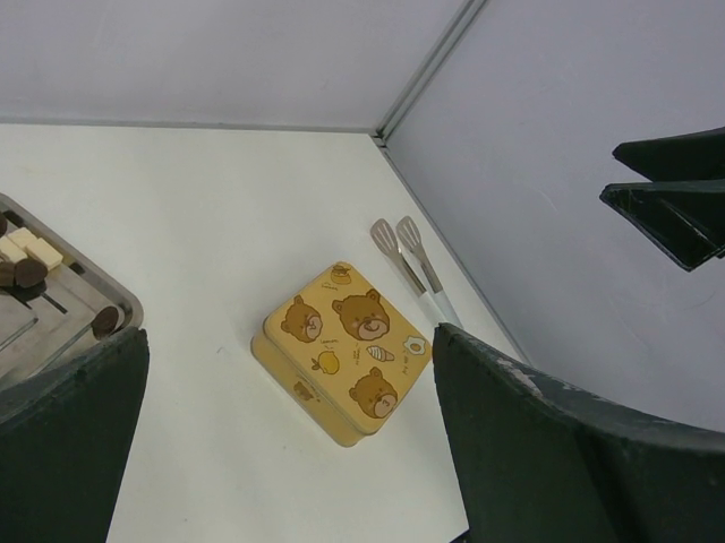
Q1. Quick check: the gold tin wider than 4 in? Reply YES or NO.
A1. YES

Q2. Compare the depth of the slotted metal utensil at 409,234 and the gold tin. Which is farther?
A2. slotted metal utensil

